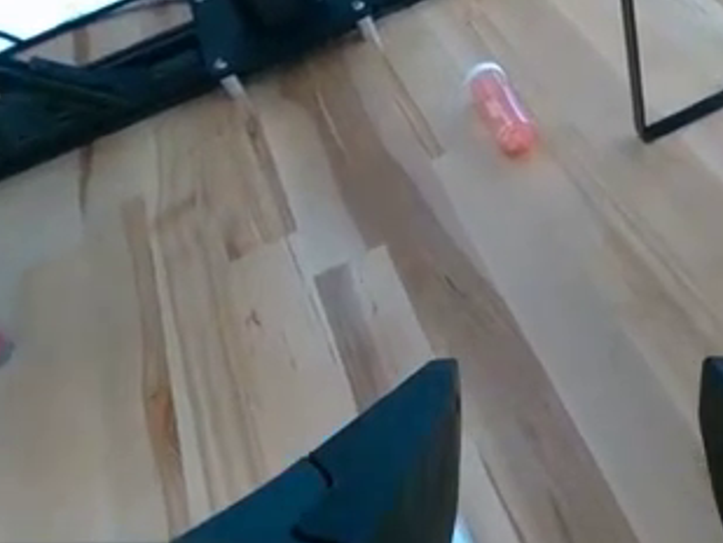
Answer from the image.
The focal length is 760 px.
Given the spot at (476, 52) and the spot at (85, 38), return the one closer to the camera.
spot at (476, 52)
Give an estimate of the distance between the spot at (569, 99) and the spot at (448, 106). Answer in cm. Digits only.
8.0
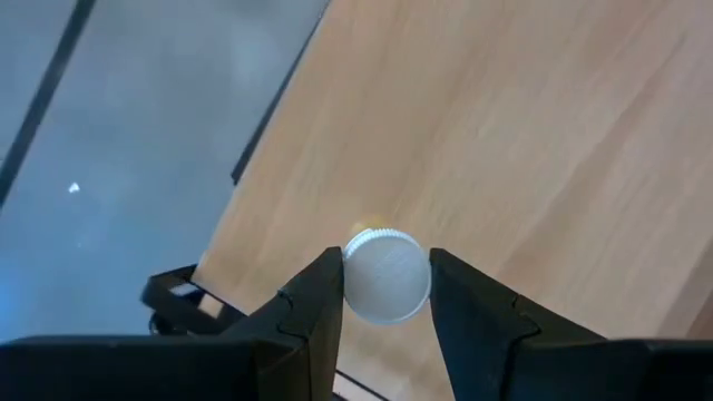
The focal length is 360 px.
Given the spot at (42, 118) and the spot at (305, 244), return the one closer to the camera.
spot at (305, 244)
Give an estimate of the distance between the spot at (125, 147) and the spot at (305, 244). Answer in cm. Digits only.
143.9
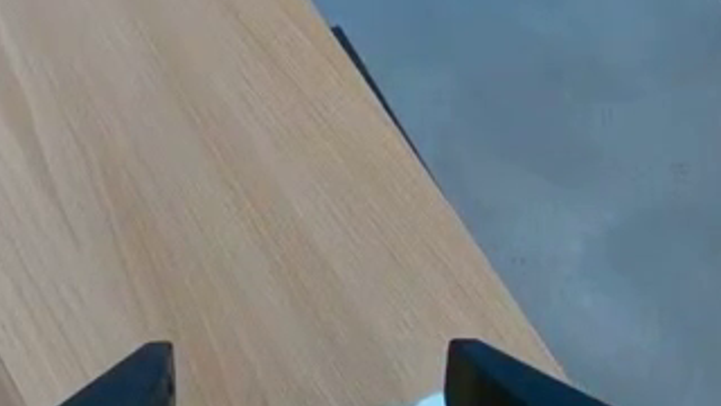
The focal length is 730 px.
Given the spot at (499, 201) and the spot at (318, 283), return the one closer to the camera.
spot at (318, 283)
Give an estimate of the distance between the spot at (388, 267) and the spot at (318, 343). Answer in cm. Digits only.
4.5
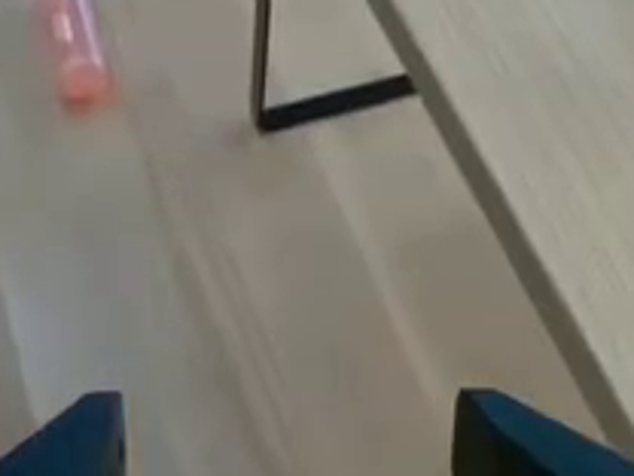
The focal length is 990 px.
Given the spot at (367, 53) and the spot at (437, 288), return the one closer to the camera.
spot at (437, 288)
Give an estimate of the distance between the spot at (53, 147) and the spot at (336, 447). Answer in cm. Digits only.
16.7
